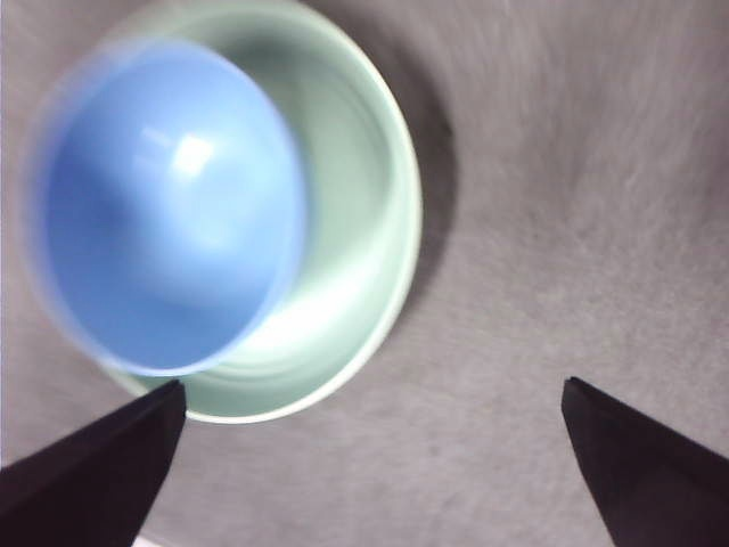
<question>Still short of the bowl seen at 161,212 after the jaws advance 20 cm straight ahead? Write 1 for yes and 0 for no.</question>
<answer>0</answer>
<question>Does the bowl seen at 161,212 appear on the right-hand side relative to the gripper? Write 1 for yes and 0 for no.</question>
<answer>0</answer>
